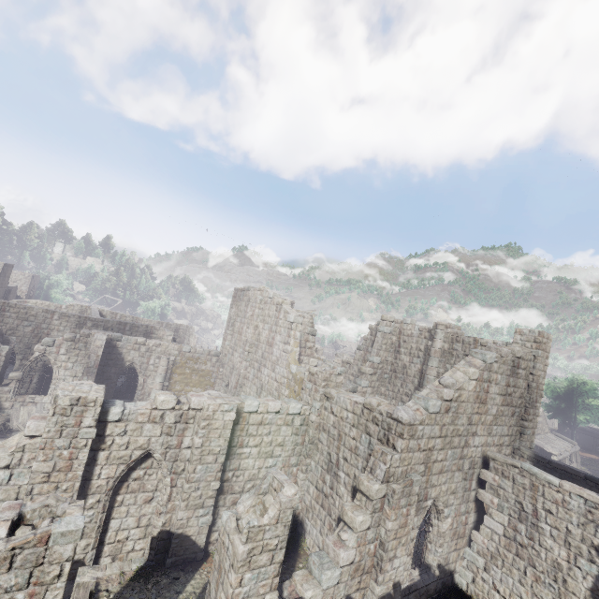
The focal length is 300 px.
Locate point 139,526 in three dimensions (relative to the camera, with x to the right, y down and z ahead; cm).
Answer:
(-583, 829, 1095)

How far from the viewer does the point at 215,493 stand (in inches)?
462

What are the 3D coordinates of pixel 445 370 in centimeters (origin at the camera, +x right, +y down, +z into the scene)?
(951, 459, 1944)

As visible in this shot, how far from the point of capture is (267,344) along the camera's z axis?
20.6 meters

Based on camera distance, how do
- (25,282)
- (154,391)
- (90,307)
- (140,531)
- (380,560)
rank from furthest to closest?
1. (25,282)
2. (90,307)
3. (154,391)
4. (140,531)
5. (380,560)

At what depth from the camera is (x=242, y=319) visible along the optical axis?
25.3 metres

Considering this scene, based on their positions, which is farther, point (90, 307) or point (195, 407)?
point (90, 307)

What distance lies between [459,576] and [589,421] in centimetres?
4704

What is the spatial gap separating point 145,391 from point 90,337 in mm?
5755

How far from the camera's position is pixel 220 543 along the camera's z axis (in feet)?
25.9

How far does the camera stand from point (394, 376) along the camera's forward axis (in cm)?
2261

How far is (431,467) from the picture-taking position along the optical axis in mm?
11484

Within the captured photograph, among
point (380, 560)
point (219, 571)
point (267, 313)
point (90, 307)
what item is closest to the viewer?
point (219, 571)

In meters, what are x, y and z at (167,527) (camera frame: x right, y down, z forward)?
(-4.94, 8.51, 11.18)

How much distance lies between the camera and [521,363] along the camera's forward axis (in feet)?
49.0

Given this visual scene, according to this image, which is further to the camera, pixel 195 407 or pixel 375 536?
pixel 195 407

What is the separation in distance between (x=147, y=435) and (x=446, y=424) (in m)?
11.3

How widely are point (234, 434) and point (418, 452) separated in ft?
23.7

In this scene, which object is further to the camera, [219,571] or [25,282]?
[25,282]

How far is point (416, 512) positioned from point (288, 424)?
5.95m

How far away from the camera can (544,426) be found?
3559 centimetres

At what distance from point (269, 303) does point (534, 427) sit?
55.7 feet

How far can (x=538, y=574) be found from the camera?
10883 millimetres
